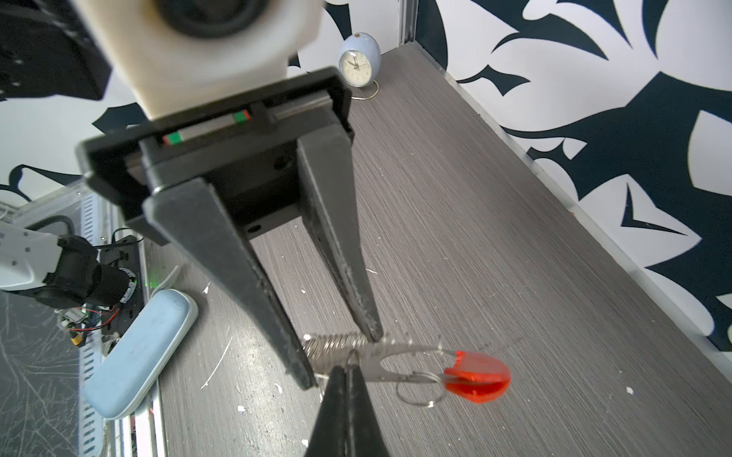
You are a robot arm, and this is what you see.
In this picture, how far from the camera is pixel (x=246, y=279) in centimetres? Digits only.
8.8
I'd like the distance from the camera to pixel (x=264, y=287). Give it in centimetres. Digits only.
8.9
please estimate depth for pixel (x=651, y=79)
Give it in centimetres. Digits only.
30.2
For this image, determine the depth of pixel (x=538, y=228). Give it in centimetres. Digits only.
41.4
please estimate depth for pixel (x=397, y=325)
Give it in centimetres. Digits only.
38.8
